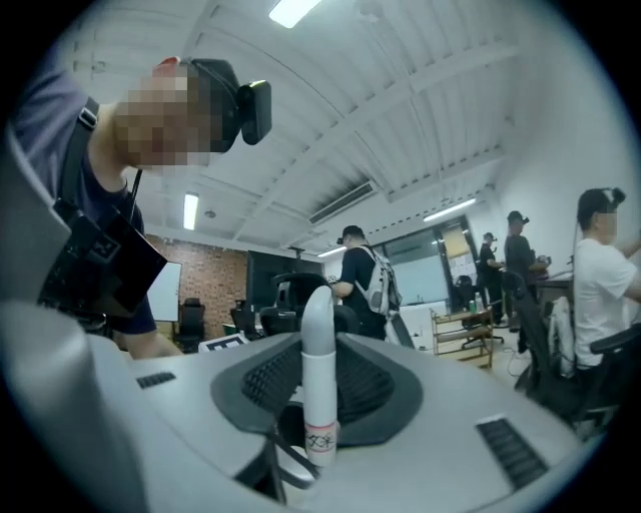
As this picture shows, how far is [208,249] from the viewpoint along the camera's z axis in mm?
3120

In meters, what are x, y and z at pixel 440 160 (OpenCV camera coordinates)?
(1.994, -1.552, 1.865)

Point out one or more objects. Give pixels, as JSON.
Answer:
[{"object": "round-topped white stick", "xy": [318, 316]}]

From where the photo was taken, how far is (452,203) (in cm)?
308.2

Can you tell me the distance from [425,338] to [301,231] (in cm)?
357.3

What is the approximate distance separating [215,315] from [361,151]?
408.9cm

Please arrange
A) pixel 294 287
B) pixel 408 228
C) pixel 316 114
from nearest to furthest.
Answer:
1. pixel 294 287
2. pixel 316 114
3. pixel 408 228

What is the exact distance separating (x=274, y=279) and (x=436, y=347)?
1.926 metres

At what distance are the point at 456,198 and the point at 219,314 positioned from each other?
6.215 m

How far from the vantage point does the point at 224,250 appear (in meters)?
3.408

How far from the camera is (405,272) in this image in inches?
158.67

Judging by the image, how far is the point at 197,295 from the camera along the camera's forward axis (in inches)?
105.06

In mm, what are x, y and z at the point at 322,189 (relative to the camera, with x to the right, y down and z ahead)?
(43, -1146, 2551)

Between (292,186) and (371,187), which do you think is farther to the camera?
(292,186)

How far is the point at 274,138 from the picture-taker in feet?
4.992

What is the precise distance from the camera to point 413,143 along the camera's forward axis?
64.37 inches

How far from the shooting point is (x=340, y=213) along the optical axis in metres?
2.741

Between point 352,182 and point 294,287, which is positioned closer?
point 294,287
